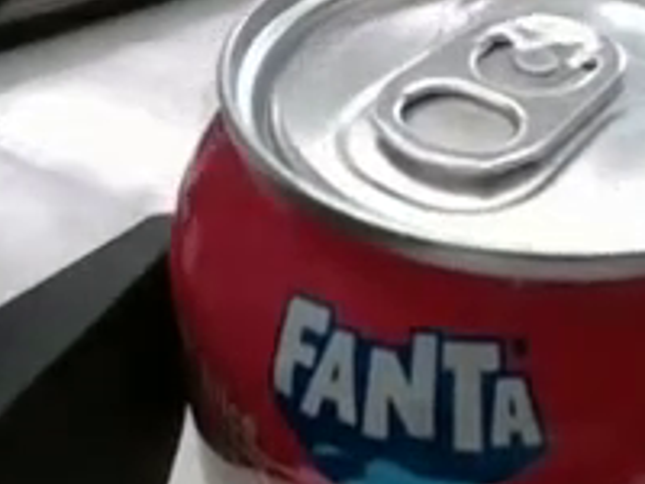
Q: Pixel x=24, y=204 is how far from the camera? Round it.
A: 0.40 metres
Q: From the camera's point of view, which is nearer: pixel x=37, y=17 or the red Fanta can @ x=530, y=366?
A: the red Fanta can @ x=530, y=366
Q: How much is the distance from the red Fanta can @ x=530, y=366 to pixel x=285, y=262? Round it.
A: 0.02 metres
